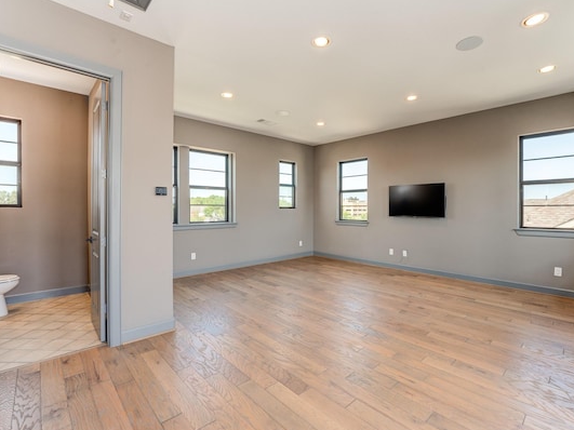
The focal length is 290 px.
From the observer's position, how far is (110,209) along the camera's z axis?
2619 millimetres

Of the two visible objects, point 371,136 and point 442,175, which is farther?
point 371,136

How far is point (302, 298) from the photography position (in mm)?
3941

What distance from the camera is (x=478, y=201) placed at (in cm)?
449

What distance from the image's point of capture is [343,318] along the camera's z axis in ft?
10.6

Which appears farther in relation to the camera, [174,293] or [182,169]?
[182,169]

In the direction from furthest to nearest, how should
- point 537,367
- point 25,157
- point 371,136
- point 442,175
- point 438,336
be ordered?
point 371,136, point 442,175, point 25,157, point 438,336, point 537,367

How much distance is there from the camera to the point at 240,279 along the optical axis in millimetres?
5031

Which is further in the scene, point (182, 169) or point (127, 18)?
point (182, 169)

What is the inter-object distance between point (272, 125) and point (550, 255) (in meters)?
4.92

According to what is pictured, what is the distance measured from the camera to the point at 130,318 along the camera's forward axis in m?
2.74

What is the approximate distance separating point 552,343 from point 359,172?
14.8ft

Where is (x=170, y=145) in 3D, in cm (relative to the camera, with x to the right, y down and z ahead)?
(-113, -69, 293)

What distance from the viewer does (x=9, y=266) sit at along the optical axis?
150 inches

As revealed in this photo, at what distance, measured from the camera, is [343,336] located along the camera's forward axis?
2759mm

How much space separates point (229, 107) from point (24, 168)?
8.93 feet

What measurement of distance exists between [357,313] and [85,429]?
8.28 feet

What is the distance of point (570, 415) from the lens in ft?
5.31

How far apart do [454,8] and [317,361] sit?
117 inches

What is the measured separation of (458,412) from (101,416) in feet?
6.97

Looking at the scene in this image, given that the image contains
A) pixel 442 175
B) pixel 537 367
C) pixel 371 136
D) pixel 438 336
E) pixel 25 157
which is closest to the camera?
pixel 537 367

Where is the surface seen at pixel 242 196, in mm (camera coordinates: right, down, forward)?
(-872, -385, 5939)

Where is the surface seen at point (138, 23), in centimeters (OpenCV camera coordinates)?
(-125, -163, 254)
